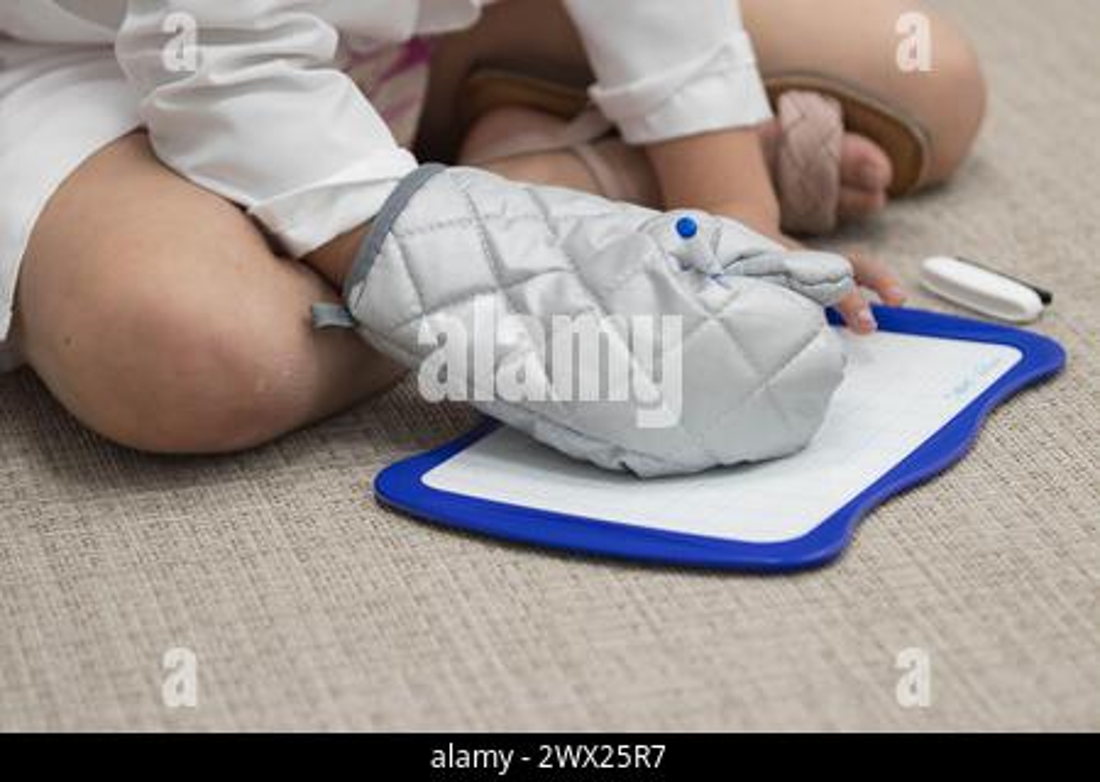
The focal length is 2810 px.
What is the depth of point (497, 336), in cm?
128.7
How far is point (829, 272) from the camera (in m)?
1.310
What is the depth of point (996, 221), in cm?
157.9
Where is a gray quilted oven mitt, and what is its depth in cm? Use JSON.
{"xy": [607, 284], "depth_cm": 128.4}
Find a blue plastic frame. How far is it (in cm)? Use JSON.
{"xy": [712, 548], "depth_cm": 123.2}
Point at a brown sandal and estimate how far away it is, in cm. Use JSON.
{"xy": [793, 152], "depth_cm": 153.4}
